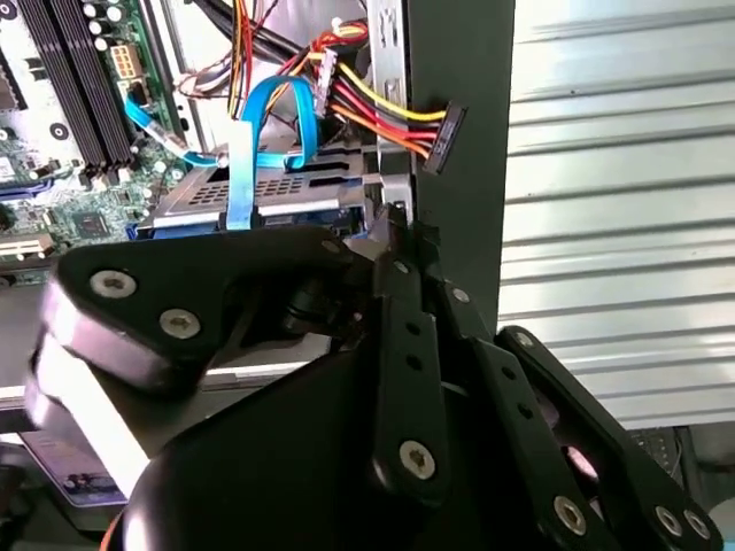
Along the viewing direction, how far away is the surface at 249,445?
The surface at 249,445 sits about 2.5 in away.

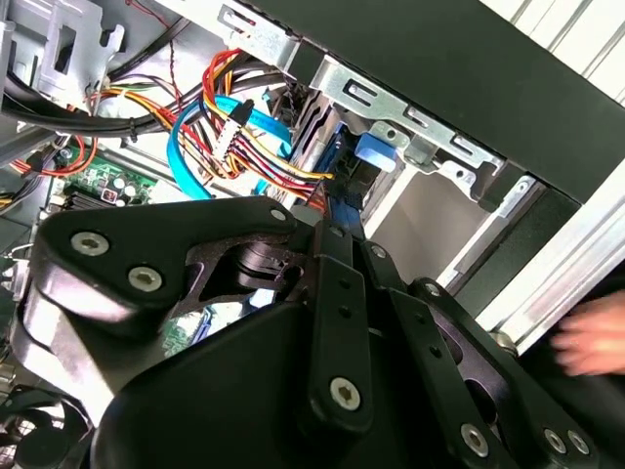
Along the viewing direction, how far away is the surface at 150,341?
The surface at 150,341 sits about 2.8 in away.

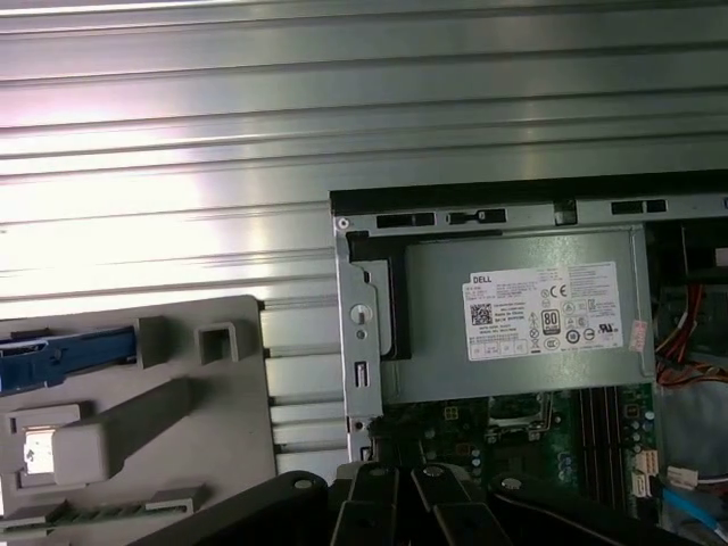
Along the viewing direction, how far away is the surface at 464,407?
The surface at 464,407 sits about 13.9 in away.

